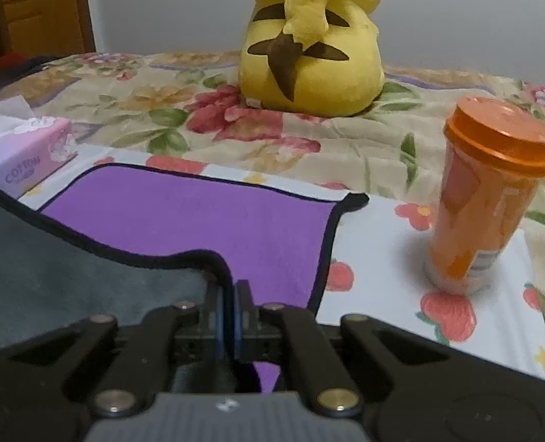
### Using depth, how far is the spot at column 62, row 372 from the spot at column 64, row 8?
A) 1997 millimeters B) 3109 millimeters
A

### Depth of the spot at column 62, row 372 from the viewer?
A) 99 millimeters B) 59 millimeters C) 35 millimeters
B

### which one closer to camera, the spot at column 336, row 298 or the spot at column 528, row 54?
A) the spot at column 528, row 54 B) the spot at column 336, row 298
B

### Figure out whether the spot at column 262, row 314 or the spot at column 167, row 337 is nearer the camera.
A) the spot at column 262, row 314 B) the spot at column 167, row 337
B

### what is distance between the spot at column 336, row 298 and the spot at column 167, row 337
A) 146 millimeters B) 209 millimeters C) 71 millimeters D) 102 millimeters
B

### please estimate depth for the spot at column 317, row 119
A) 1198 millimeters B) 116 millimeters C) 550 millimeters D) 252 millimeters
C

